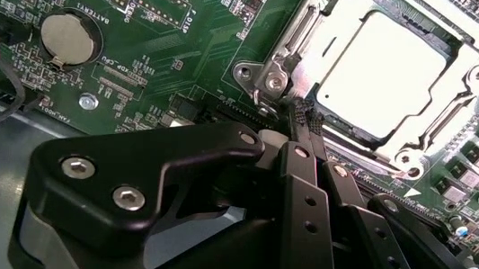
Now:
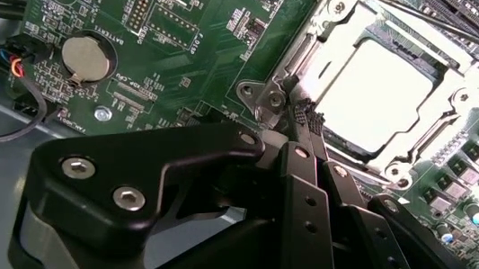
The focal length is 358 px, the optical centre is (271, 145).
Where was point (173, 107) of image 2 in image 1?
[165, 93]
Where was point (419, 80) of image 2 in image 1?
[431, 57]
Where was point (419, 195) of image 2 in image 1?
[431, 186]
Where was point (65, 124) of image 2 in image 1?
[47, 114]
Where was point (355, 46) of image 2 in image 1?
[362, 20]
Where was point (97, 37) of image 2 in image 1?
[79, 15]
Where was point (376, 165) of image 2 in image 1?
[386, 153]
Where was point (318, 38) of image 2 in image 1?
[321, 12]
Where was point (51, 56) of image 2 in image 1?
[30, 38]
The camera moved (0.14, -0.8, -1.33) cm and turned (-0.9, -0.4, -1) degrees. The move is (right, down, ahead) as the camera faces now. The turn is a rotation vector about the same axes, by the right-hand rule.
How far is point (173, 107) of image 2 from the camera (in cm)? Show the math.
In image 1: (165, 93)
Lens distortion: small
With the camera's turn undone = (165, 93) rotated by (0.9, 0.4, 1) degrees = (168, 86)
Disparity in y = 86 − 107 = -21 px
Pixels from centre = 86 − 145 = -59 px
Depth = (focal length × move down − pixels from centre × move ahead) ÷ disparity = (358 × (-0.8) − (-59) × (-1.33)) ÷ (-21) = (-286.4 − 78.47) ÷ (-21) = -364.87 ÷ (-21) = 17.4 cm
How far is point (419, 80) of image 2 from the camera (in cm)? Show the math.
In image 1: (431, 57)
Lens distortion: small
With the camera's turn undone = (431, 57) rotated by (0.9, 0.4, 1) degrees = (436, 54)
Disparity in y = 54 − 80 = -26 px
Pixels from centre = 54 − 145 = -91 px
Depth = (focal length × move down − pixels from centre × move ahead) ÷ disparity = (358 × (-0.8) − (-91) × (-1.33)) ÷ (-26) = (-286.4 − 121.03) ÷ (-26) = -407.43 ÷ (-26) = 15.7 cm
